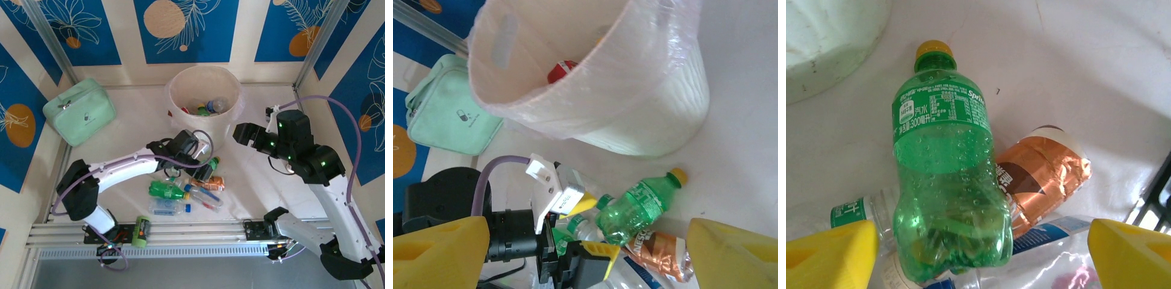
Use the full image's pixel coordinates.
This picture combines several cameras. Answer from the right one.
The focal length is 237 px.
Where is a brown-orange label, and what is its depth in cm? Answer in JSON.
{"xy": [1041, 177], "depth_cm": 16.2}
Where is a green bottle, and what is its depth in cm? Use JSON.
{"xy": [945, 174], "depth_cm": 11.8}
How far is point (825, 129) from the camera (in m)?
0.17
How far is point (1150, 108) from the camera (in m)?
0.28
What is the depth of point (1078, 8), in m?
0.26
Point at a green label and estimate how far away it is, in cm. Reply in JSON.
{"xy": [859, 211], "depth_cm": 14.1}
